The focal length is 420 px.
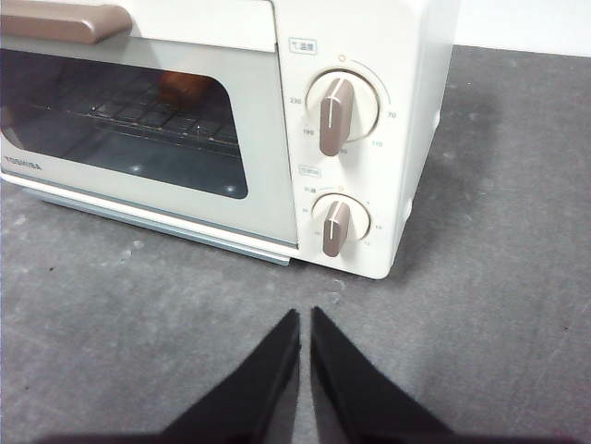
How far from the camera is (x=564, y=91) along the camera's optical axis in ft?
1.627

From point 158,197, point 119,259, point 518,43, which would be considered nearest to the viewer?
point 158,197

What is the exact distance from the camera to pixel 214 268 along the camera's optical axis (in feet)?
1.080

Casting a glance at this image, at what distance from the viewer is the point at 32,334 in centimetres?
29.4

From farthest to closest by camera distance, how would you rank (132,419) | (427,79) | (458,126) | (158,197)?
1. (458,126)
2. (158,197)
3. (132,419)
4. (427,79)

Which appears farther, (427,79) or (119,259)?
(119,259)

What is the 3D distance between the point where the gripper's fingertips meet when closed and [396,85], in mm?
114

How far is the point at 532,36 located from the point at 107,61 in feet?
1.830

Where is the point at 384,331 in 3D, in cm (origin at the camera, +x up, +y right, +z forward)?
(-7.5, 5.5, 28.2)

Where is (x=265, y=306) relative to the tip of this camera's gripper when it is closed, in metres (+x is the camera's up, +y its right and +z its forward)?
(-0.033, -0.028, 0.178)

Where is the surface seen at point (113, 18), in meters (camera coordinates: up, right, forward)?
(0.098, -0.092, 0.203)

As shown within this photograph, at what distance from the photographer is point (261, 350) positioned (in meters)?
0.094

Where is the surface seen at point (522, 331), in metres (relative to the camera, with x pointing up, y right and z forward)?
(-0.073, 0.145, 0.277)

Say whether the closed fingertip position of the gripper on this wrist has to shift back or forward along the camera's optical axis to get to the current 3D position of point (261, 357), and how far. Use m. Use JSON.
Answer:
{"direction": "back", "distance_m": 0.033}

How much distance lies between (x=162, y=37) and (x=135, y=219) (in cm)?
17.5

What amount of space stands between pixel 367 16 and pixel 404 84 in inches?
1.27

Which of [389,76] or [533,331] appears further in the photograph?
[533,331]

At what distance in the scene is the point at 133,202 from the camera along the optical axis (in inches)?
13.08

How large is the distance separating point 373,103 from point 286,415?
0.143 metres

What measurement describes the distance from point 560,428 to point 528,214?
179 mm

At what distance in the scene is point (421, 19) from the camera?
0.536 feet

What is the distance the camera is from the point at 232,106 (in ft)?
0.756

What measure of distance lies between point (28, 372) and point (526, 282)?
0.349 meters

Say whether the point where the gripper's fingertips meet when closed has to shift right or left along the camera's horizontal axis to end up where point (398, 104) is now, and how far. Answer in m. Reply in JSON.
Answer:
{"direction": "right", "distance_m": 0.042}

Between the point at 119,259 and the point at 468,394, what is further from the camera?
the point at 119,259

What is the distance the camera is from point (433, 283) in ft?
1.011

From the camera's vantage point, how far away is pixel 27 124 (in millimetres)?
360
